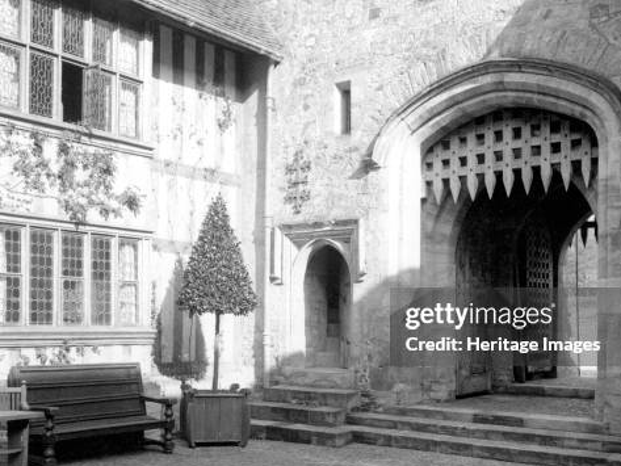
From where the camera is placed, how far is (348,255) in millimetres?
10798

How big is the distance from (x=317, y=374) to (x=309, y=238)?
72.7 inches

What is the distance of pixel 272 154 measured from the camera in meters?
11.6

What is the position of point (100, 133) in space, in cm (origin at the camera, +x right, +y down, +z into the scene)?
(-239, -113, 933)

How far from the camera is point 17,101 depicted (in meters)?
8.60

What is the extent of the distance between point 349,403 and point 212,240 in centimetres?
267

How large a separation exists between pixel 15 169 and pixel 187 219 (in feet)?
9.23

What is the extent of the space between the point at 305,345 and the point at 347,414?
4.79 feet

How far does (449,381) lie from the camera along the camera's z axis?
11.1 meters

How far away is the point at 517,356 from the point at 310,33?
6.04m

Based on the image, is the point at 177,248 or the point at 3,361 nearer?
the point at 3,361

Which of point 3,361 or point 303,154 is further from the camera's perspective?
point 303,154

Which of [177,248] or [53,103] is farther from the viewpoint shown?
[177,248]

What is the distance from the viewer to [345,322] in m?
11.7

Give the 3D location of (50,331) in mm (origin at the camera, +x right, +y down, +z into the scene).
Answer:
(-2749, 1041, 8672)

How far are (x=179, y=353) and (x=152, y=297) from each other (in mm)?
885

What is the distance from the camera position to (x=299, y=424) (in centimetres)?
991

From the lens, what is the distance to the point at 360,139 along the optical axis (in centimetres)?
1082

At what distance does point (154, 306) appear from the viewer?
33.8ft

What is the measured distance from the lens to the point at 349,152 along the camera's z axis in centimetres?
1089

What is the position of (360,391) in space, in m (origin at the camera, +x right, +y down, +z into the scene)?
(0.64, 2.03, 10.44)
